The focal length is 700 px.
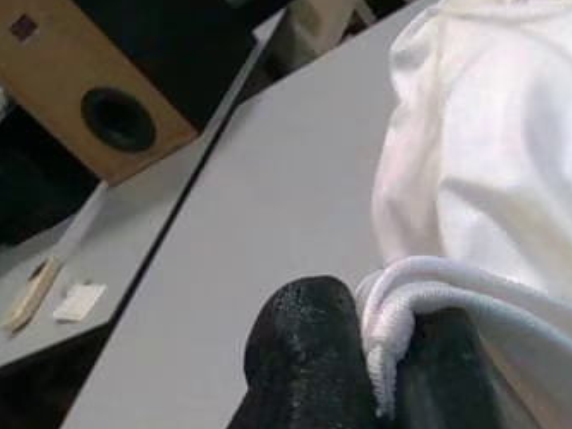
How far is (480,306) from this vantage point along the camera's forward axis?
8.5 centimetres

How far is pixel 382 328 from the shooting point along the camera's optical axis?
0.08 m

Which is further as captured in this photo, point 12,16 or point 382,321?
point 12,16

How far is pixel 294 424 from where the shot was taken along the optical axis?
62 millimetres

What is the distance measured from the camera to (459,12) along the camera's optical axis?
40.5 centimetres

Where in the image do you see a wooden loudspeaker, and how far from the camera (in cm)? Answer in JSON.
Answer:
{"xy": [88, 59], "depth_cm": 96.1}

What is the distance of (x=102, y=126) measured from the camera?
1.05 metres

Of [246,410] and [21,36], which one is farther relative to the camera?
[21,36]

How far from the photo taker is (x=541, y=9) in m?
0.39

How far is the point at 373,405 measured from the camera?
0.07 m

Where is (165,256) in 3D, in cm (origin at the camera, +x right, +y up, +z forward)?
(-13.1, -4.7, 75.8)

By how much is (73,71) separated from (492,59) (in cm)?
77.7

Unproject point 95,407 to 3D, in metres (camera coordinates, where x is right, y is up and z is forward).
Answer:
(-0.170, -0.172, 0.613)

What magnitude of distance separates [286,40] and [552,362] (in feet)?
3.98

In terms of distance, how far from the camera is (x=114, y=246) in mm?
899

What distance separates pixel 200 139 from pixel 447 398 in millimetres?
939

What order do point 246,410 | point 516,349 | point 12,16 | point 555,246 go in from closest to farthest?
point 246,410
point 516,349
point 555,246
point 12,16
